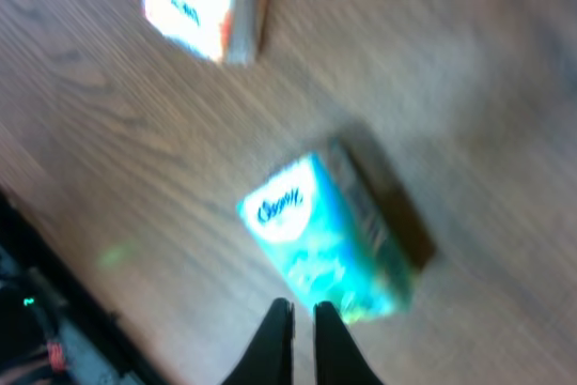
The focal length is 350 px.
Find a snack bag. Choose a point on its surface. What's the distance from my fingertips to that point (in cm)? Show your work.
Where the fingertips would meet: at (312, 318), depth ~ 9.5 cm
Snack bag: at (310, 215), depth ~ 13.7 cm
Forward = object depth - fingertip depth = 13.7 - 9.5 = 4.2 cm
Right of the fingertips ~ -0.1 cm
Down from the fingertips ~ -2.5 cm
Straight-line distance = sqrt(forward**2 + right**2 + down**2) = sqrt(4.2**2 + (-0.1)**2 + (-2.5)**2) = 4.9 cm
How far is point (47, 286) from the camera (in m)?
0.303
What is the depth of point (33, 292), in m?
0.296
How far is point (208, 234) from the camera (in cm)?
21.5
